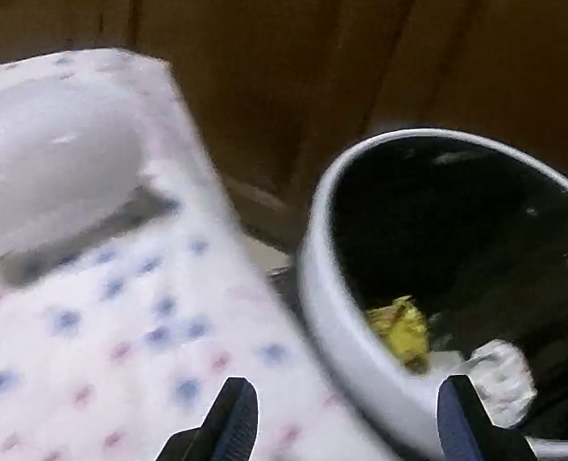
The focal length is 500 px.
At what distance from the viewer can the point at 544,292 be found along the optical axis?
30.2 cm

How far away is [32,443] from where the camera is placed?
0.472 feet

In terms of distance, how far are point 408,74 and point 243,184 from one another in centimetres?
33.9

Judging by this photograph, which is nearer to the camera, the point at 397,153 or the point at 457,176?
the point at 397,153

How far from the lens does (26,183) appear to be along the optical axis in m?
0.17

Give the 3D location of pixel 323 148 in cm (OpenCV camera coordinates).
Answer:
(5.5, -11.7, 69.8)

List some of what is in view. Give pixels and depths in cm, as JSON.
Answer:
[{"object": "yellow wrapper", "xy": [404, 327], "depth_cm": 33.5}, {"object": "white round trash bin", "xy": [367, 372], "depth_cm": 17.4}]

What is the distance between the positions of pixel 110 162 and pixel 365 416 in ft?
0.47

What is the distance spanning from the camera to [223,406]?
0.11 meters

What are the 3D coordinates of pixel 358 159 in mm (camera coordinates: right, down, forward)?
(37, -36, 251)

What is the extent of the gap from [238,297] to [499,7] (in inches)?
18.22

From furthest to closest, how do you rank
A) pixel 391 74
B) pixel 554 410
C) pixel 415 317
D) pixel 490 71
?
pixel 391 74 → pixel 490 71 → pixel 415 317 → pixel 554 410

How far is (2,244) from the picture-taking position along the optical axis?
0.17 m

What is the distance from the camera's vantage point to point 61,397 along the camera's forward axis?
0.519 feet

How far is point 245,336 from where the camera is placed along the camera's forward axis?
191mm

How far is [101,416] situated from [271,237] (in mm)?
705

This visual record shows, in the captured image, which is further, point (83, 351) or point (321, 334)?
point (321, 334)

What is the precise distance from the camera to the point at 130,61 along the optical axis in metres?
0.35
